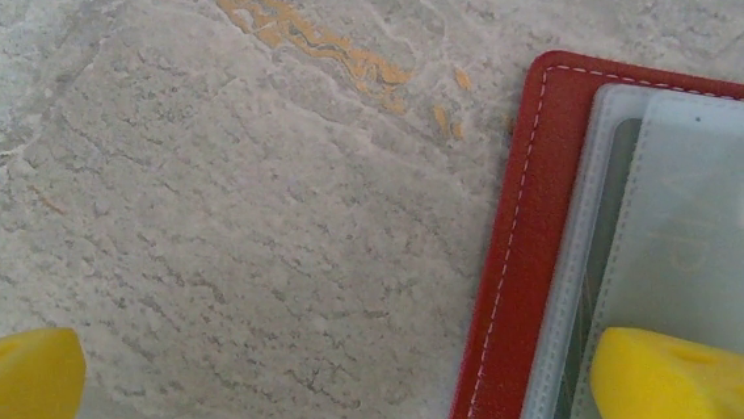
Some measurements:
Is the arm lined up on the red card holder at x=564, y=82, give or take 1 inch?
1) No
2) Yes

1) No

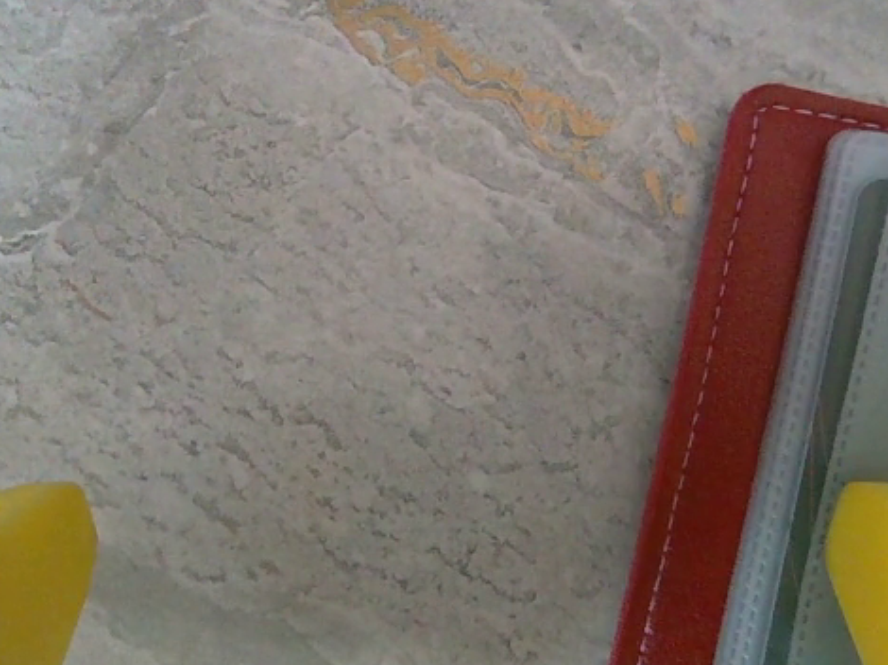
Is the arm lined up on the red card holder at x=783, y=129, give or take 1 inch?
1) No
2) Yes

1) No

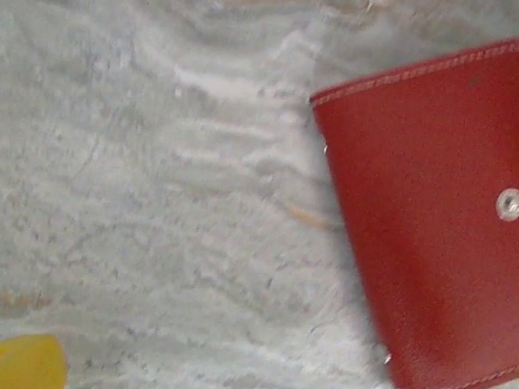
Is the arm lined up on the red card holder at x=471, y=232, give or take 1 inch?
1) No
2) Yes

1) No

